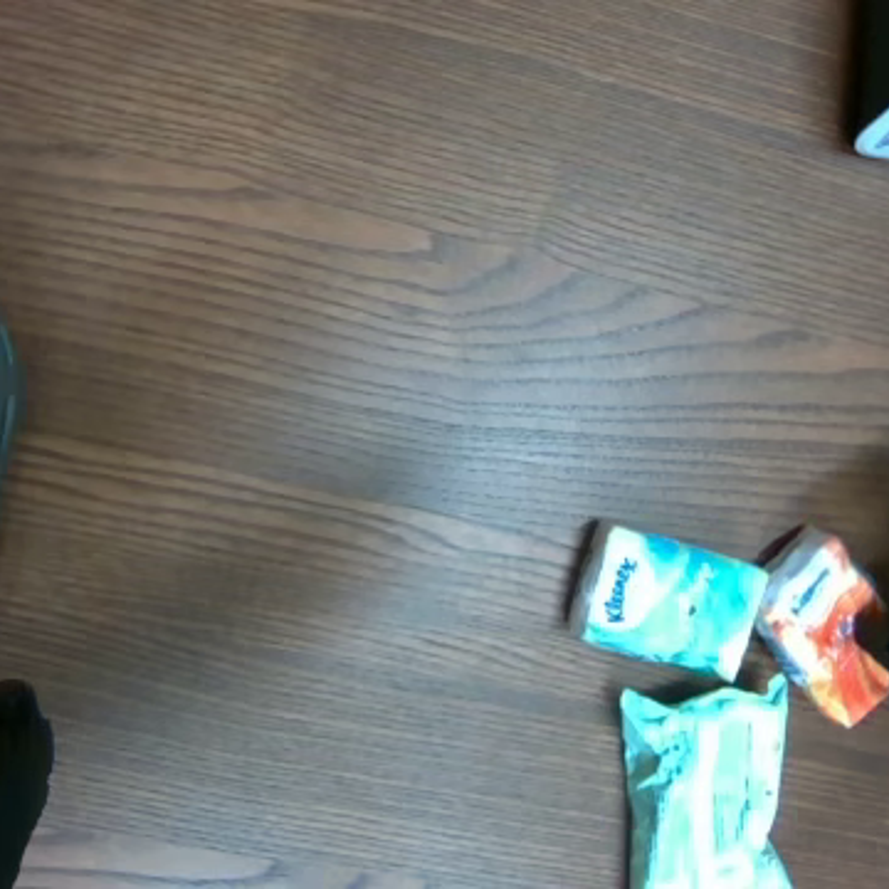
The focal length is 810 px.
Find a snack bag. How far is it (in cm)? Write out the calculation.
Pixel: (818, 588)
Endpoints: (776, 556), (882, 698)
Size in the image = sqrt((882 - 776)^2 + (698 - 556)^2) = 177 px
Real size ≈ 8.0 cm
Depth = focal length * real size / size in the image = 810 * 8.0 / 177 = 36.6 cm
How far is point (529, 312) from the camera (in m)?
0.36
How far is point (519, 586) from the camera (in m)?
0.36
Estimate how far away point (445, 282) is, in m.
0.36
